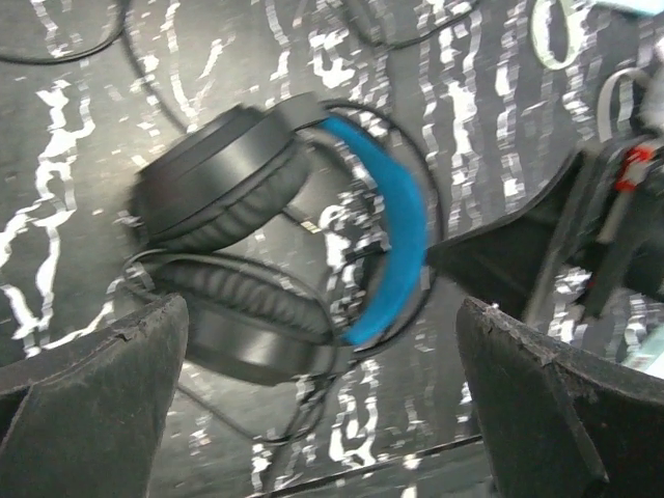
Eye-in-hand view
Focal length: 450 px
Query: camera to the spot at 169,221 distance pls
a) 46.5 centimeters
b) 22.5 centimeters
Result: b
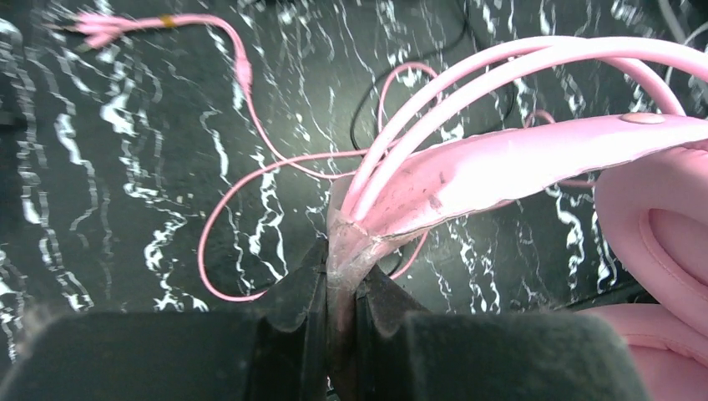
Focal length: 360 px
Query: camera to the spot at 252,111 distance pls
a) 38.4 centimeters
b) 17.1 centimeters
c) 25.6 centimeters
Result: a
